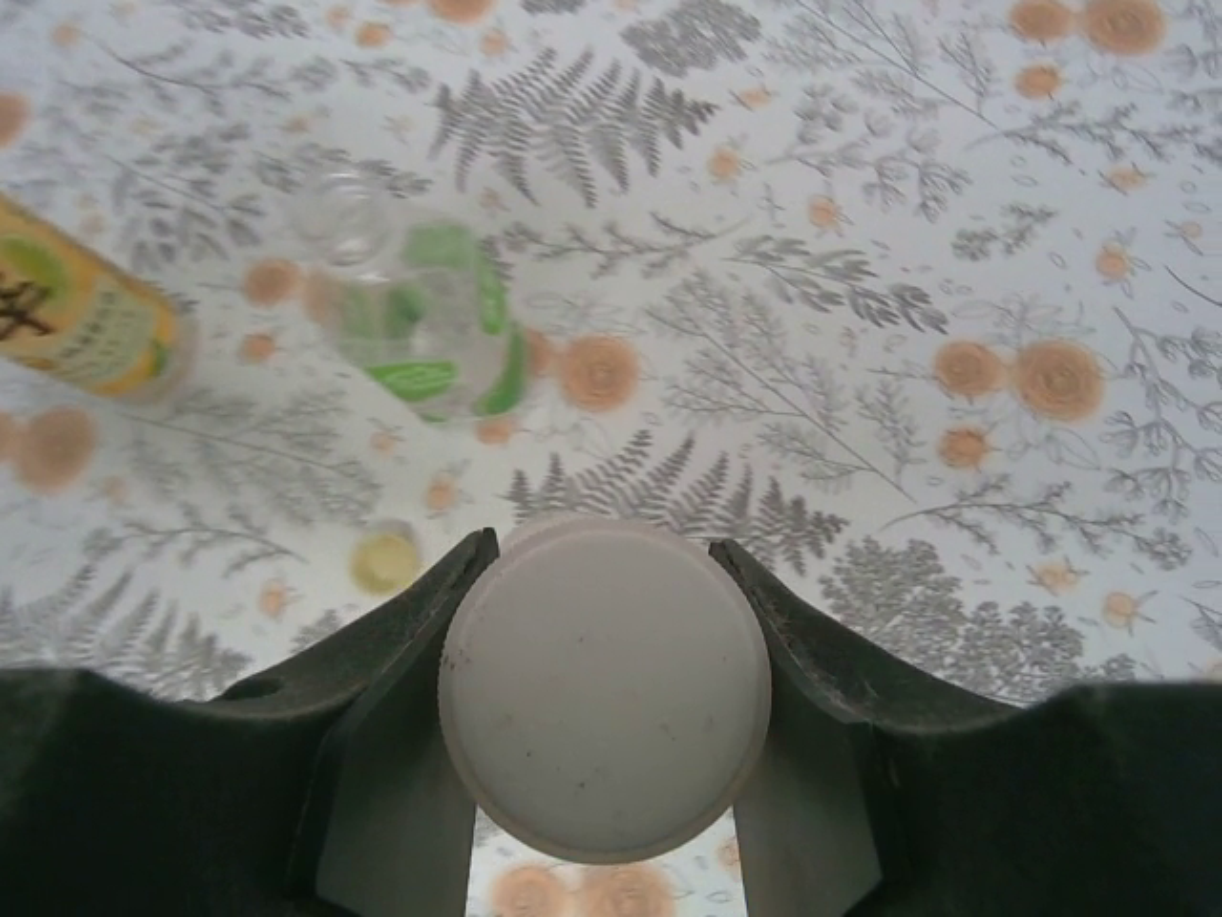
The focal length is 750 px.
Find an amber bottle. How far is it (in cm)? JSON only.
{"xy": [77, 316], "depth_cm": 32.7}
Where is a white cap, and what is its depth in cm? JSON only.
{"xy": [606, 694], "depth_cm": 9.2}
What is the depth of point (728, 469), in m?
0.354
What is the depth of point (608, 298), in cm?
38.1
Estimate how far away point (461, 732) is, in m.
0.093
